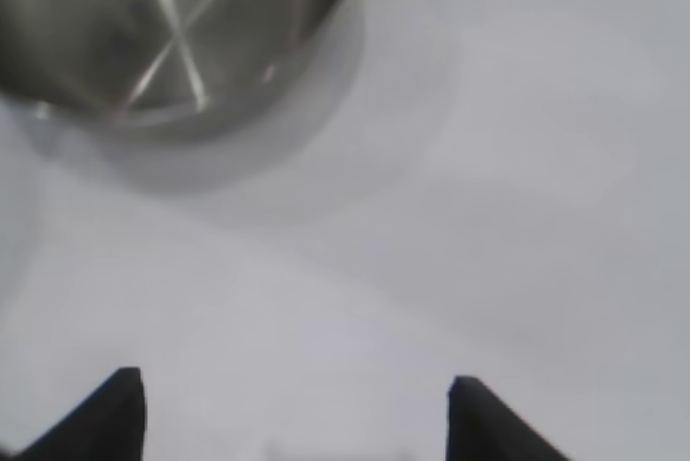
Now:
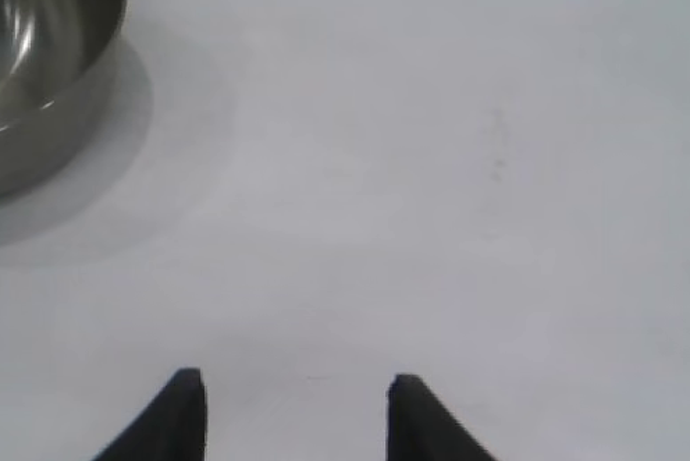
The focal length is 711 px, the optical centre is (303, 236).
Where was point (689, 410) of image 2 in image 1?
out of view
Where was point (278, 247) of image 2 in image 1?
[488, 259]
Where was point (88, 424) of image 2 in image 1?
[260, 416]
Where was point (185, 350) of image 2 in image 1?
[367, 359]
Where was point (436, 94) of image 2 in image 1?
out of view
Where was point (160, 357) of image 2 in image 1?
[340, 361]
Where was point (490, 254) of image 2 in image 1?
out of view
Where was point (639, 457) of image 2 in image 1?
out of view
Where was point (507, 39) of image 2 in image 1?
out of view
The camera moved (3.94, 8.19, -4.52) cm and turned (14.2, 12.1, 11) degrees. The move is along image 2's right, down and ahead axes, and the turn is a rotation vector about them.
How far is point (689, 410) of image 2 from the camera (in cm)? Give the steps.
Match in image 1: out of view, so can't triangulate
Depth ≈ 34.7 cm
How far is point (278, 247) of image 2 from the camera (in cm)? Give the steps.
Match in image 1: (488, 259)
Lens distortion: small
Corrected for the turn = (488, 259) rotated by (-14.2, -12.1, -11) degrees = (356, 414)
Disparity in y = 414 - 247 = 167 px
Pixels from centre = 414 - 236 = 178 px
Depth = (focal length × move down - pixels from centre × move ahead) / disparity = (711 × 8.19 - 178 × (-4.52)) / 167 = (5823.09 - (-804.56)) / 167 = 6627.65 / 167 = 39.7 cm
